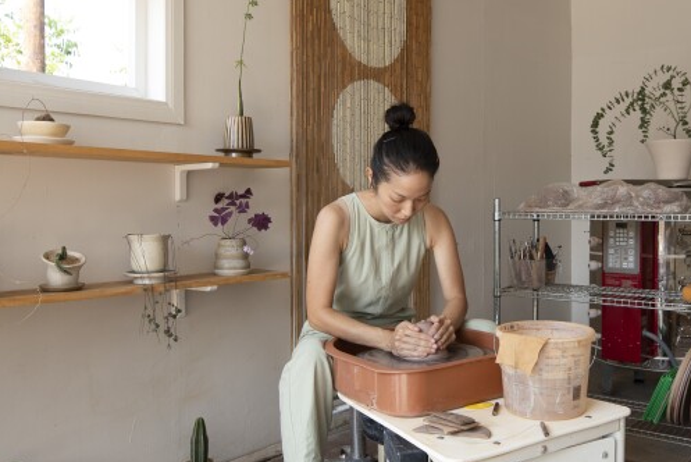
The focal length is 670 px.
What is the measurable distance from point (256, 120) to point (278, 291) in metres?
0.71

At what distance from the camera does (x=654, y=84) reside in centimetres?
446

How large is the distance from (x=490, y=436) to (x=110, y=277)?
1.46m

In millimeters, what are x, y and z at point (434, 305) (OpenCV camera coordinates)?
(506, 411, 3688)

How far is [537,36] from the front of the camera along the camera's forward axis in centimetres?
451

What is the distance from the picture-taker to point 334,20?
10.0ft

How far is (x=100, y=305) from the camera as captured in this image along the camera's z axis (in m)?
2.38

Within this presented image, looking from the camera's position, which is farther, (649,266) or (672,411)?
(649,266)

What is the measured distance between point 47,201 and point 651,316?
9.54ft

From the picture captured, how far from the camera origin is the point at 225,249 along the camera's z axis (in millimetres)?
2495

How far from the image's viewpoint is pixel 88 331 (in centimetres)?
235

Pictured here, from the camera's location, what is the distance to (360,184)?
322cm

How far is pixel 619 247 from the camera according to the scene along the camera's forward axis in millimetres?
3425

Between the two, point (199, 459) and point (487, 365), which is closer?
point (487, 365)

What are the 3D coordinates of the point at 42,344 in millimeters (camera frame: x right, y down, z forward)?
(-922, 352, 2248)

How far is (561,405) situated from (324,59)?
6.48 feet

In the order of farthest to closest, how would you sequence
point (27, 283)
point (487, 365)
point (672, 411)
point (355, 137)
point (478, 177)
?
point (478, 177) → point (355, 137) → point (672, 411) → point (27, 283) → point (487, 365)

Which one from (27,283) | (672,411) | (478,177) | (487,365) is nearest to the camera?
(487,365)

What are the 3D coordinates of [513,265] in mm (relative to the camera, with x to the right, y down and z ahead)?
(847, 169, 3271)

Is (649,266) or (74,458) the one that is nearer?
(74,458)

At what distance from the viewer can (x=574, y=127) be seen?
4904mm

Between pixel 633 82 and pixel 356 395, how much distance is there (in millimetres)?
3818

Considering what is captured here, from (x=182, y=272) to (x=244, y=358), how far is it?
1.47ft
